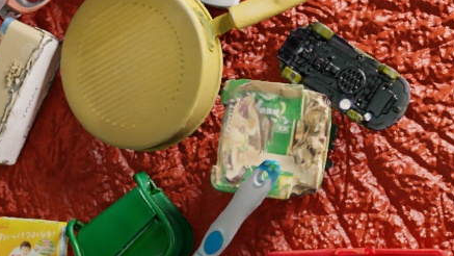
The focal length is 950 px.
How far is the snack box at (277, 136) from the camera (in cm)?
102.1
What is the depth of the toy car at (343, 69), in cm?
102.4
